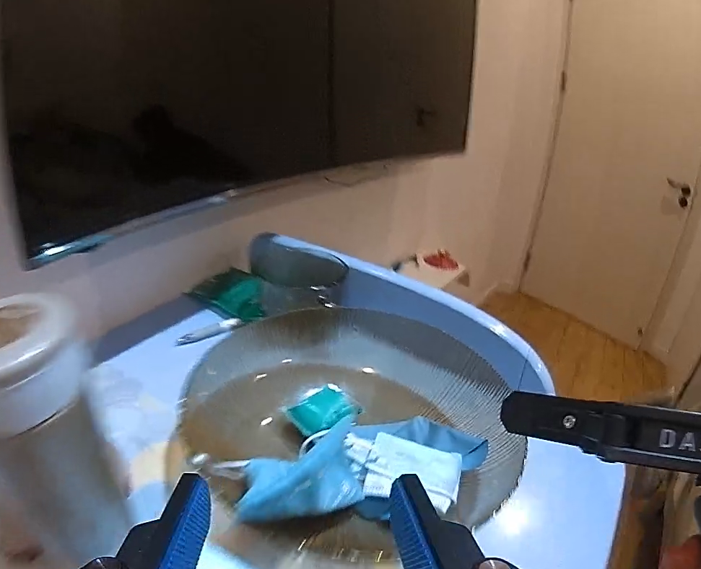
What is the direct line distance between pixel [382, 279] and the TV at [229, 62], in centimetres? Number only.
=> 29
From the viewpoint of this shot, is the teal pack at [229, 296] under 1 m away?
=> yes
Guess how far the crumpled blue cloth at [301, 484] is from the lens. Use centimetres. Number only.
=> 25
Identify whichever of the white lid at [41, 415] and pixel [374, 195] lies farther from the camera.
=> pixel [374, 195]
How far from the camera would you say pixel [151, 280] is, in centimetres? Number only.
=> 53
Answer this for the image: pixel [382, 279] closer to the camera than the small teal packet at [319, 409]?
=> no
